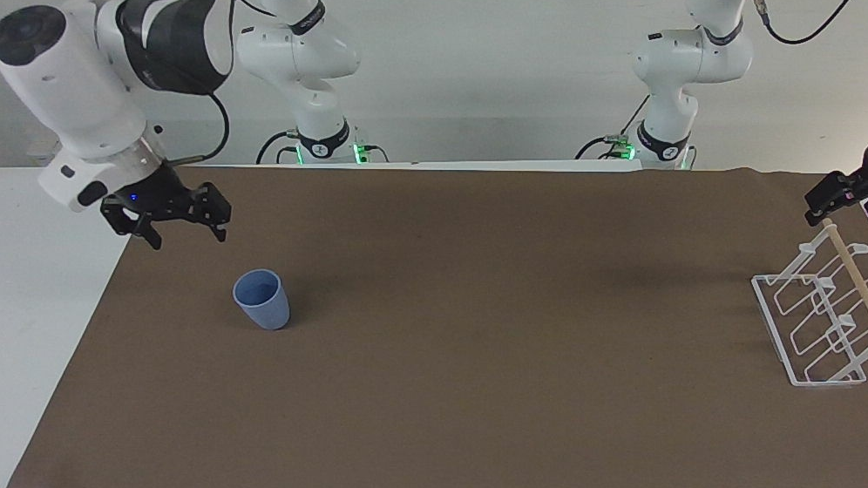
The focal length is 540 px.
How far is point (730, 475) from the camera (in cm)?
84.7
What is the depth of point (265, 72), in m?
1.119
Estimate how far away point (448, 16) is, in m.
1.590
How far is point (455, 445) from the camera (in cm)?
87.5
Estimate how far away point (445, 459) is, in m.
0.859
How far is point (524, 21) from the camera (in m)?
1.614
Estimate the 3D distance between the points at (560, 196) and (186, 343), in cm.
80.3
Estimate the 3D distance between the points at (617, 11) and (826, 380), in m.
1.182
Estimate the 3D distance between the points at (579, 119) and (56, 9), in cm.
162.5
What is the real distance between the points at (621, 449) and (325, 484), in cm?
47.5
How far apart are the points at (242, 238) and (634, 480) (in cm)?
88.2
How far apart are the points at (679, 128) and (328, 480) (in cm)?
105.3
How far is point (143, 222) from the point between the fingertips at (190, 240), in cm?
7.8
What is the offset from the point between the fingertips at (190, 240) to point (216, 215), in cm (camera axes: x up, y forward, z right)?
3.0, -5.4, 6.6
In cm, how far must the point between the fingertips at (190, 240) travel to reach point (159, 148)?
18.9
